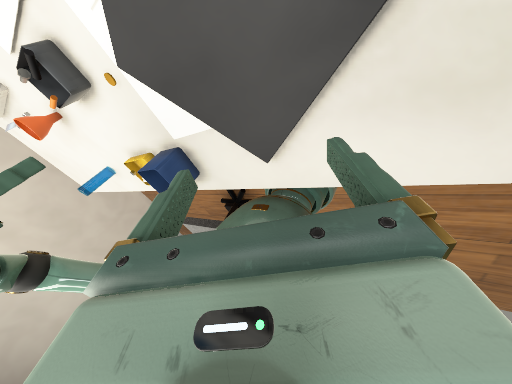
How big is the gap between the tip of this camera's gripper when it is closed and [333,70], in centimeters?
17.8

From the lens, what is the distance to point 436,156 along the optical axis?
26.9 centimetres

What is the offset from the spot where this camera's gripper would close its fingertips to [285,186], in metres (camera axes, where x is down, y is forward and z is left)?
(0.008, 0.297, -0.071)

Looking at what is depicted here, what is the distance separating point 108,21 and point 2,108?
94.8cm

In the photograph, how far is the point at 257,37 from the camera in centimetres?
23.5

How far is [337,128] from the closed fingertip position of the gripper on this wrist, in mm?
211

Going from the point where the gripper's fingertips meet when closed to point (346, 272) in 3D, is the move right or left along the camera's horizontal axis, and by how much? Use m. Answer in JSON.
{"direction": "right", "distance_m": 0.022}

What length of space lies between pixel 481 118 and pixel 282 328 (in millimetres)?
340

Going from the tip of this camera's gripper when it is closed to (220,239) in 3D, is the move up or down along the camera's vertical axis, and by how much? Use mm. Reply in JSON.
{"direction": "down", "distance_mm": 39}

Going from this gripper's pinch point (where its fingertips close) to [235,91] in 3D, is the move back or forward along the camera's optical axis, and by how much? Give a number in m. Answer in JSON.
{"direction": "forward", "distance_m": 0.149}

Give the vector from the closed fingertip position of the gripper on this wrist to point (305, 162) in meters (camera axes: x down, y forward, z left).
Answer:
(-0.037, 0.220, -0.099)

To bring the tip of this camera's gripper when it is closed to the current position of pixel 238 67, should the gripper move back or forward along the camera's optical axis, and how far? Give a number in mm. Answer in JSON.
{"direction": "forward", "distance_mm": 120}

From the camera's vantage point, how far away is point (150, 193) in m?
3.084

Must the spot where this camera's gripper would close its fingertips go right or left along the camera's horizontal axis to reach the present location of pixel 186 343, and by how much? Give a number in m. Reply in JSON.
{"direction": "left", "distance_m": 0.017}

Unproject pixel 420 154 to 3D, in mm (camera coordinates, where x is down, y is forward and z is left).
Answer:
(-56, 276, -246)

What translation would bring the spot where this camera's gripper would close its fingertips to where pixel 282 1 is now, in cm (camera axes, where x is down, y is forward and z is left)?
(-18.6, 5.0, -2.8)

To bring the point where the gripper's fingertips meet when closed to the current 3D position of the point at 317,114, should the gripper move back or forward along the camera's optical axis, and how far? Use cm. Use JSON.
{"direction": "forward", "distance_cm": 14.1}

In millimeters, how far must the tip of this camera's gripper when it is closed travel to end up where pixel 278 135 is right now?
199

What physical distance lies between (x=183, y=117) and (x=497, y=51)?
458mm

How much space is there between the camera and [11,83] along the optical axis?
607 mm
